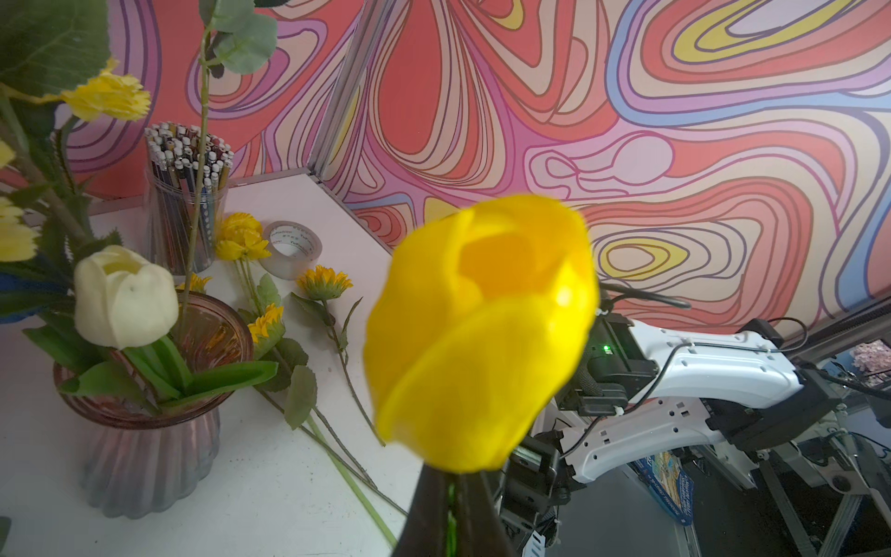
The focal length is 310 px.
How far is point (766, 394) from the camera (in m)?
0.34
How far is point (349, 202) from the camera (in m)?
0.86
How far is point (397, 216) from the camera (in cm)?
81.3
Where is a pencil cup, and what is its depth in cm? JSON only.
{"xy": [168, 202], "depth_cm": 38.6}
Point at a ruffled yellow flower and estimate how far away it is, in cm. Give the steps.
Pixel: (323, 285)
Endpoints: (307, 296), (336, 273)
Apparent size = sqrt((336 - 307)**2 + (296 - 273)**2) = 37 px
Physical size ~ 6.7 cm
Depth = focal length * physical size / apparent size = 310 * 6.7 / 37 = 56.1 cm
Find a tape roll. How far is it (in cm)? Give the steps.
Pixel: (295, 244)
Endpoints: (286, 279), (295, 223)
Apparent size = sqrt((295 - 286)**2 + (279 - 223)**2) = 57 px
Physical size ~ 10.9 cm
Depth = focal length * physical size / apparent size = 310 * 10.9 / 57 = 59.3 cm
